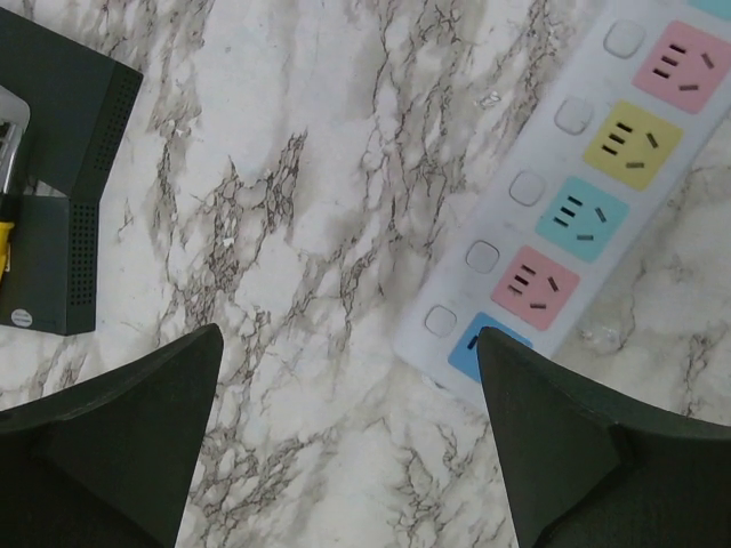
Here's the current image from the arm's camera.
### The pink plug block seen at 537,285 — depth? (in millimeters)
234 millimeters

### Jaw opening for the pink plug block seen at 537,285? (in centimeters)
3.4 centimeters

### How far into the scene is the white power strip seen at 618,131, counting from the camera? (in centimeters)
22.0 centimeters

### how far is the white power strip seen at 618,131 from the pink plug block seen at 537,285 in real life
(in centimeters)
8.6 centimeters

